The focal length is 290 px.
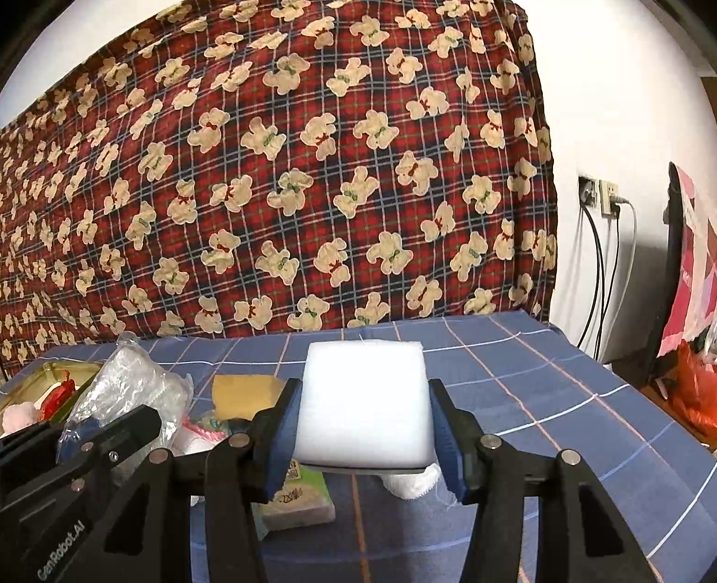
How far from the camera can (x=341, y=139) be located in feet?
1.34

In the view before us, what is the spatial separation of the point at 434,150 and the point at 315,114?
7.89 inches

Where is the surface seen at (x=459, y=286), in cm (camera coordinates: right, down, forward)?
(18.1, -1.1, 49.1)

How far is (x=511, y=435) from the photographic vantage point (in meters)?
0.20

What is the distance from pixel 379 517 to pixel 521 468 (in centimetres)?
13.9

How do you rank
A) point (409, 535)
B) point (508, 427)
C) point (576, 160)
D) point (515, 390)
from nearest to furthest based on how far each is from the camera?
point (409, 535)
point (508, 427)
point (515, 390)
point (576, 160)

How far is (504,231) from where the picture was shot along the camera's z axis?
1.551 feet

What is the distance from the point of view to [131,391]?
0.10 m

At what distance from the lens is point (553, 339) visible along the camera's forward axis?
36.6 cm

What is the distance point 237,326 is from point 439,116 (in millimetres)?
507

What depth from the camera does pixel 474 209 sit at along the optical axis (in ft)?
1.51

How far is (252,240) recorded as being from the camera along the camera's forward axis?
0.43m

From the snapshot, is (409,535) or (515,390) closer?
(409,535)

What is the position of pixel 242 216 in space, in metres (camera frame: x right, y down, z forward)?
(-0.185, -0.122, 0.417)

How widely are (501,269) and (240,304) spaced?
480mm

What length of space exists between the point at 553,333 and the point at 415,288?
254mm

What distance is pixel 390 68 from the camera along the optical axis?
38.3 cm

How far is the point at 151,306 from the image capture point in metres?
0.43

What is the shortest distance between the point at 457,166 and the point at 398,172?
4.17 inches

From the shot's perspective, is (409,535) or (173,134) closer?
(409,535)

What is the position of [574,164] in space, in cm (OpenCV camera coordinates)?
(48.3, -29.8, 45.8)

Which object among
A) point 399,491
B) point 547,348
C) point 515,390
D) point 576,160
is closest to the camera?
point 399,491

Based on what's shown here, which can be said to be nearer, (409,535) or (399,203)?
(409,535)
